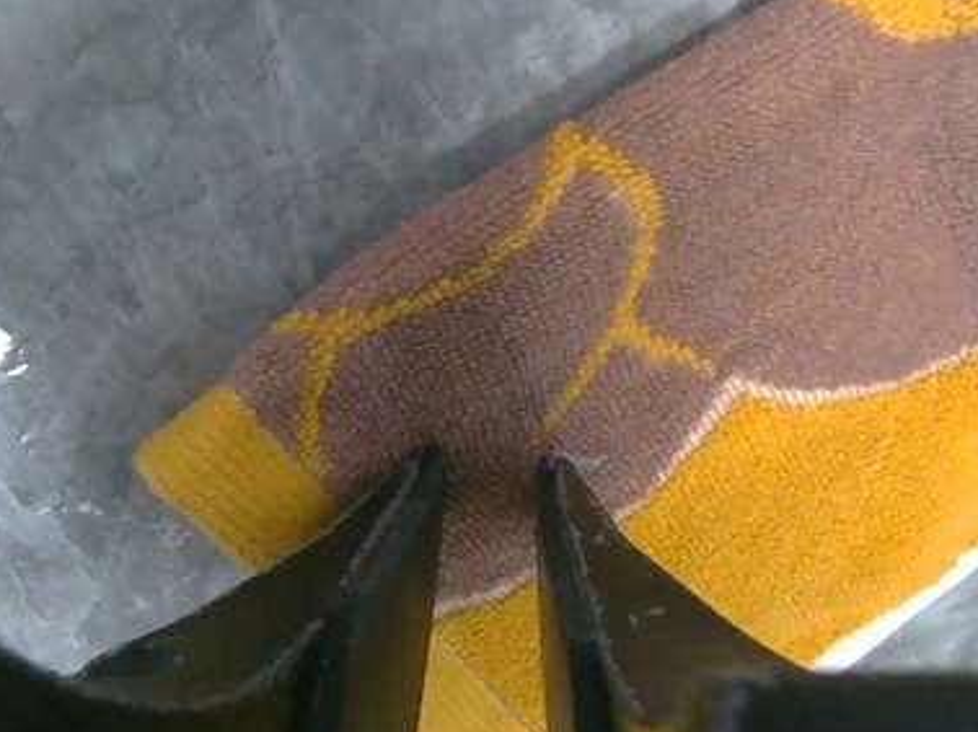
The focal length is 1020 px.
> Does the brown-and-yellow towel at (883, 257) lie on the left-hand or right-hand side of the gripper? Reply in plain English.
The side of the gripper that the brown-and-yellow towel at (883, 257) is on is the right.
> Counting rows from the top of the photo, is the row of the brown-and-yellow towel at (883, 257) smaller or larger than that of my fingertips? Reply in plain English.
The row number is smaller for the brown-and-yellow towel at (883, 257).
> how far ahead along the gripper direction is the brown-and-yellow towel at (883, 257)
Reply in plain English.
In the gripper's forward direction, the gap from the tips to the brown-and-yellow towel at (883, 257) measures 3.1 centimeters.
